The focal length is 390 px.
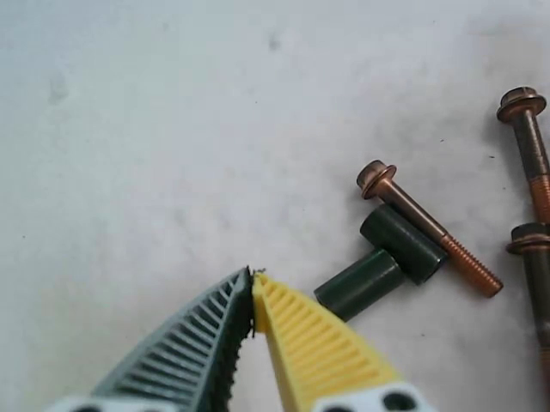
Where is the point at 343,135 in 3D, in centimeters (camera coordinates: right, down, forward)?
(3.8, -4.1, 21.8)

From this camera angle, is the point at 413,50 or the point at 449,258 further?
the point at 413,50

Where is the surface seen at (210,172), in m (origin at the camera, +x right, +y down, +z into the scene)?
(-0.038, -0.021, 0.223)

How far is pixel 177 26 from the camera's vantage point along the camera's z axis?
0.281m

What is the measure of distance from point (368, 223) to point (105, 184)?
0.513 ft

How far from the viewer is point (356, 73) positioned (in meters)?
0.230

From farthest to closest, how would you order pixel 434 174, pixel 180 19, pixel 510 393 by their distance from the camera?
1. pixel 180 19
2. pixel 434 174
3. pixel 510 393

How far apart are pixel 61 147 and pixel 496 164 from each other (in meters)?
0.257

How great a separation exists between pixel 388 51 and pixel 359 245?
124 millimetres

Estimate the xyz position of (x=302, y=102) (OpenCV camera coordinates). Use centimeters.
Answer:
(1.6, -6.3, 23.3)

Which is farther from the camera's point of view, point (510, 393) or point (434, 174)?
point (434, 174)

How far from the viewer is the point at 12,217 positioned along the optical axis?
0.239 metres

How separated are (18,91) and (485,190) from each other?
0.322 meters

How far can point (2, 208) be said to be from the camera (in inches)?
9.59

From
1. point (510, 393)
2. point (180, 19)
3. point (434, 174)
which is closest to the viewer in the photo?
point (510, 393)

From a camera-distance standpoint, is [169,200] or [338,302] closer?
[338,302]

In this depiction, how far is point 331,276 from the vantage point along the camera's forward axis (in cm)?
18.6

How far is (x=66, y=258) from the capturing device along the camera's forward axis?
219 mm

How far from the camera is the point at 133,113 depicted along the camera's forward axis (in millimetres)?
253

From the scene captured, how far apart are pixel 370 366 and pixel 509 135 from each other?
162 mm

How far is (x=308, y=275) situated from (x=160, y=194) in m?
0.098

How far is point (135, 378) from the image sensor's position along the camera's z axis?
0.084 meters

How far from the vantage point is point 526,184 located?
0.607ft
